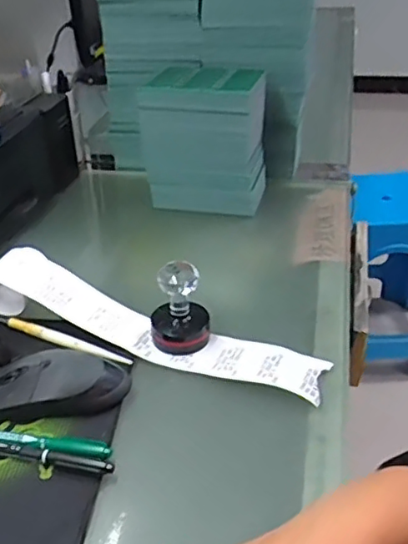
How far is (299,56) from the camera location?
754 mm

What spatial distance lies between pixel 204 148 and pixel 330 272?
0.680 feet

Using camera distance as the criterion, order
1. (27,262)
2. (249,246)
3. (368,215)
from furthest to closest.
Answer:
(368,215) → (249,246) → (27,262)

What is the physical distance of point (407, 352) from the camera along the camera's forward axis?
1452 millimetres

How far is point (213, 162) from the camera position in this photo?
70.2 cm

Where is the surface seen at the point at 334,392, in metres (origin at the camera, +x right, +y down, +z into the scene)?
(0.107, 0.100, 0.482)

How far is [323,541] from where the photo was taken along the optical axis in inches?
11.21

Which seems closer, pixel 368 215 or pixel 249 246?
pixel 249 246

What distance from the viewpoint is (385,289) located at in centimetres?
176.5

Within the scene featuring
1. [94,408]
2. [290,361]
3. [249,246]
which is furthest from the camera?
[249,246]

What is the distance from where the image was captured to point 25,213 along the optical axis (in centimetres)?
73.4

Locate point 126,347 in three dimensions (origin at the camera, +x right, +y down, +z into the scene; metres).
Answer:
(-0.070, 0.069, 0.519)

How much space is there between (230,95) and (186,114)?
0.188 feet

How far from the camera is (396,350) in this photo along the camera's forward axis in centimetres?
145.4

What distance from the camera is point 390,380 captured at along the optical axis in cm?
152.6

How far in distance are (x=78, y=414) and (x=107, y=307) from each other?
135mm

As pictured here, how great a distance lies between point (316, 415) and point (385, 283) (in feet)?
4.49

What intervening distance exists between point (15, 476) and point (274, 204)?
495 mm

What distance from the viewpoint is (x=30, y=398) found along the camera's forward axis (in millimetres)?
432

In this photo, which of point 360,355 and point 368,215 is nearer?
point 360,355

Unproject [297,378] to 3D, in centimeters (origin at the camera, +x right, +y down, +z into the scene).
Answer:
(7.6, 8.8, 47.9)

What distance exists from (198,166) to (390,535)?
502 mm

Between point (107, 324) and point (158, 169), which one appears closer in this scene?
point (107, 324)
